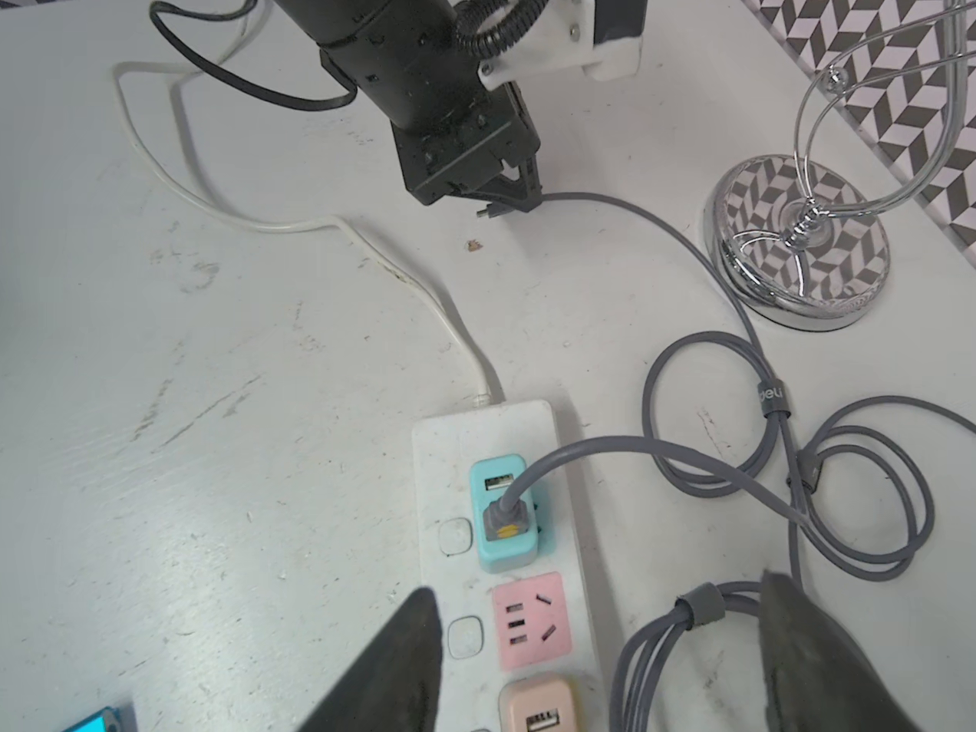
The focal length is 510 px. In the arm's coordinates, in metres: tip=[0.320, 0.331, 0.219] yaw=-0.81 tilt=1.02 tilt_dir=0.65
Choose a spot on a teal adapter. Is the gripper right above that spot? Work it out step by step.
Teal adapter: pixel (509, 553)
Spot straight below the gripper: (496, 632)
Gap right in the picture ≈ 0.001 m
Gap up in the picture ≈ 0.028 m
Picture right, in the arm's axes = (cos(yaw), sin(yaw)) = (cos(-0.81), sin(-0.81)) = (0.689, -0.724)
Picture up, in the arm's axes = (-sin(yaw), cos(yaw)) = (0.724, 0.689)
Move = gap right · picture right + gap up · picture up = 0.001 · (0.689, -0.724) + 0.028 · (0.724, 0.689) = (0.021, 0.019) m
Target = tip + move = (0.320, 0.331) + (0.021, 0.019) = (0.341, 0.350) m
Distance to move = √(0.021² + 0.019²) = 0.028 m
Lined up (within 0.02 m)? 0.028 ≥ 0.02, so no
